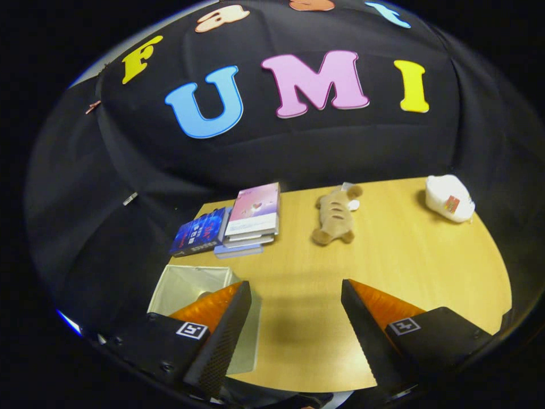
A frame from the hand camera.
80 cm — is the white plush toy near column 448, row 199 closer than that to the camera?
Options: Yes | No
Yes
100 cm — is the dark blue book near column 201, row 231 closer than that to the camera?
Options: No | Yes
Yes
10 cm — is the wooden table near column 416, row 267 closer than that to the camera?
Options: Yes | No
No
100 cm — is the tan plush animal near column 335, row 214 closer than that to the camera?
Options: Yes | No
Yes
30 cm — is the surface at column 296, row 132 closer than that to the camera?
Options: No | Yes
No
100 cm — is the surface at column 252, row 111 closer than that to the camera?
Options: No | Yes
Yes
